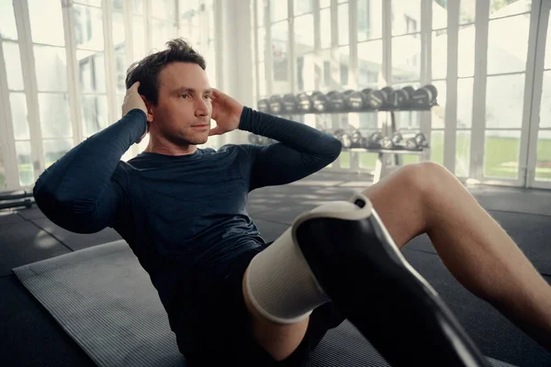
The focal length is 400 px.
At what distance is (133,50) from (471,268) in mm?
4602

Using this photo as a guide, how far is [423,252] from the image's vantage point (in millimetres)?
1829

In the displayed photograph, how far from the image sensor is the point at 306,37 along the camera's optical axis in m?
5.12

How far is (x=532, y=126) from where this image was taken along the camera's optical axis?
11.8 feet

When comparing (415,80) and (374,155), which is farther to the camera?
(374,155)

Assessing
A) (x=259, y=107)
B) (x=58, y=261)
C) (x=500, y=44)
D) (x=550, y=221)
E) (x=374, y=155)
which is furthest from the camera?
(x=374, y=155)

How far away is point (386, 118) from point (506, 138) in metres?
1.11

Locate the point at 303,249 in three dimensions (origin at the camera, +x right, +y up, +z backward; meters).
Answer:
(0.04, -0.08, -0.51)

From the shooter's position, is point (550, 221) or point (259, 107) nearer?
point (550, 221)

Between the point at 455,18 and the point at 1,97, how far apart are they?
4.27 meters

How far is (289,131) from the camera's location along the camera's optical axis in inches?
41.1

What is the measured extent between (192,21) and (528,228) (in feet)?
15.1

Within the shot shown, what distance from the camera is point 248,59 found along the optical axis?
557cm

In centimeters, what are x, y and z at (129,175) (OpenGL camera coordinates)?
(-31, 2, -84)

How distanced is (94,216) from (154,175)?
0.51ft

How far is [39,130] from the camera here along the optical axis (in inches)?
151

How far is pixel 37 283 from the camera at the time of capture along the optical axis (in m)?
1.55

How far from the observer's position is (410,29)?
4.23m

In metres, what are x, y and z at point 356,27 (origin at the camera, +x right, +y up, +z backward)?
(0.94, 1.79, -4.61)

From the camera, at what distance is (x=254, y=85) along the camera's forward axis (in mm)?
5617

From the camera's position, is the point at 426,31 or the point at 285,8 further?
the point at 285,8

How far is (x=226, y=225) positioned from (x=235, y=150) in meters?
0.24

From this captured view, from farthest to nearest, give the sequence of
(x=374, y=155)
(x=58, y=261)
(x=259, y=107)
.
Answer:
1. (x=374, y=155)
2. (x=259, y=107)
3. (x=58, y=261)
